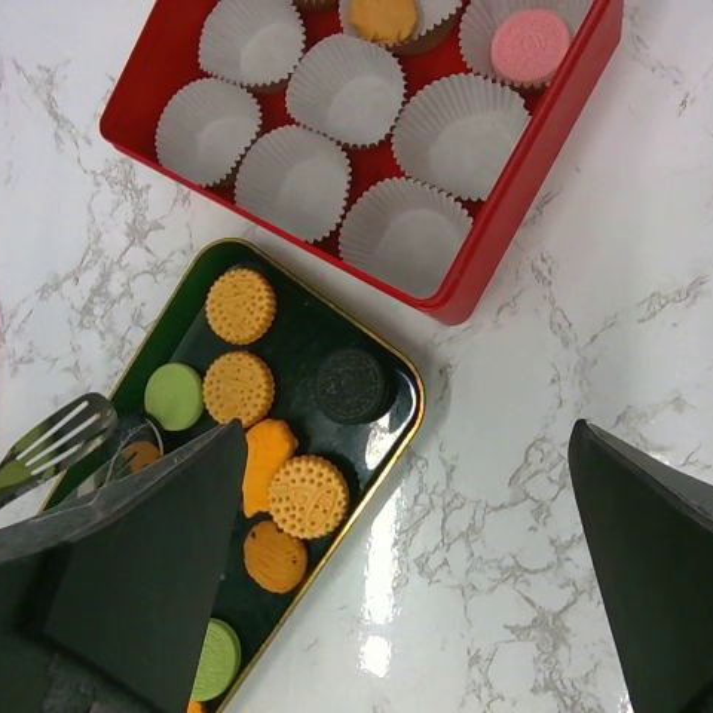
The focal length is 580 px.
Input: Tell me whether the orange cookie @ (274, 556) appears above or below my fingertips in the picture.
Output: The orange cookie @ (274, 556) appears below the fingertips in the picture.
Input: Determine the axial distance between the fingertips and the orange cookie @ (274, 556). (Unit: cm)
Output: The forward distance from the fingertips along the gripper's pointing direction to the orange cookie @ (274, 556) is 5.4 centimetres.
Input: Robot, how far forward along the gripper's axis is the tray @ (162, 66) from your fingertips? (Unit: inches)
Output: Ignoring sideways offset, the tray @ (162, 66) is ahead of the fingertips along the gripper's axis by 11.7 inches.
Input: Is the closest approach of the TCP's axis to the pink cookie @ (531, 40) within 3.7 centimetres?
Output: No
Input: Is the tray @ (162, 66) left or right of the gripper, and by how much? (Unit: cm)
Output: I need to move sideways to line up with the tray @ (162, 66), and the move is 15.3 centimetres to the left.
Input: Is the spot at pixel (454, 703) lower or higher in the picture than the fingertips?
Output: The spot at pixel (454, 703) is lower in the picture.
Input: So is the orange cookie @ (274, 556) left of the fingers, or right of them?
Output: Horizontally, the orange cookie @ (274, 556) is offset from the gripper to the left.
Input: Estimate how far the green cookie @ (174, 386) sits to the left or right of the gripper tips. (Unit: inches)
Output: Lining my fingers up with the green cookie @ (174, 386) takes a sideways move of 6.0 inches to the left.
